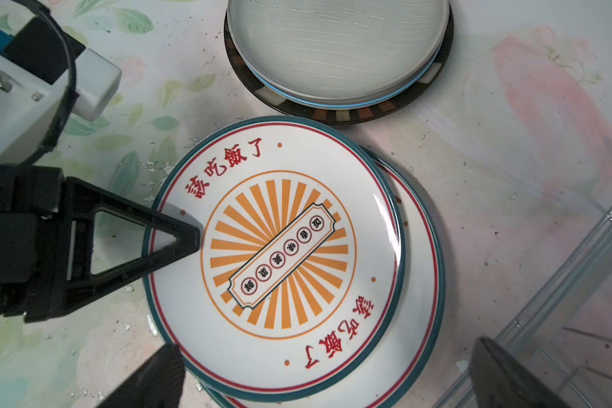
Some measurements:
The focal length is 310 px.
Question: Is the top sunburst plate @ [304, 198] at a distance of less than 20 centimetres from the tips of the gripper fingers? True or false?
Answer: true

